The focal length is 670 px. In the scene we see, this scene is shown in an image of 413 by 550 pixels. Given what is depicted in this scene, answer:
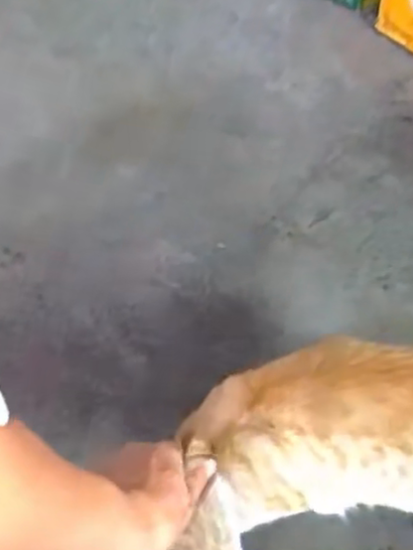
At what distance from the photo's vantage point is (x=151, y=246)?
90.0 centimetres

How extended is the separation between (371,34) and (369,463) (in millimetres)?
766

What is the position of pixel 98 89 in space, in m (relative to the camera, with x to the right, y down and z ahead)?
(-0.168, -0.288, 1.020)

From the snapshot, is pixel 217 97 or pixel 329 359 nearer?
pixel 329 359

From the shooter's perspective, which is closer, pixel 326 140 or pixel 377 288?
pixel 377 288

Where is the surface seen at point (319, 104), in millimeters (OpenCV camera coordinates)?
(171, -258, 991)

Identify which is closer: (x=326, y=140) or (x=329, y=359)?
(x=329, y=359)

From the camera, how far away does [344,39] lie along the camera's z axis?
41.34 inches

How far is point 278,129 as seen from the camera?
3.174ft

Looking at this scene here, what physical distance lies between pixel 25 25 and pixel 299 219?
1.975ft

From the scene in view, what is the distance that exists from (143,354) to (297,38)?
1.916ft

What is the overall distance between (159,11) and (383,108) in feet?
1.368

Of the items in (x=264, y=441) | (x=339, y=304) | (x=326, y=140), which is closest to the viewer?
(x=264, y=441)

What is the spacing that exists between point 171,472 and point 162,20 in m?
0.840

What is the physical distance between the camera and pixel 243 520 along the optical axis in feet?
1.823

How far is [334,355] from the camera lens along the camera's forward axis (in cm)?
53.1

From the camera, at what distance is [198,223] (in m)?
0.915

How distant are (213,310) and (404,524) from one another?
0.313m

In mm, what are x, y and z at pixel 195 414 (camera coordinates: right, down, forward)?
(-9, 114, 564)

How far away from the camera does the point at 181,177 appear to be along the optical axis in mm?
955

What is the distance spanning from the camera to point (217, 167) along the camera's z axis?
0.954 metres

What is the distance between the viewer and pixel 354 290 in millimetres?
842

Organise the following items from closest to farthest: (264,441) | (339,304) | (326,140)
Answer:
(264,441), (339,304), (326,140)
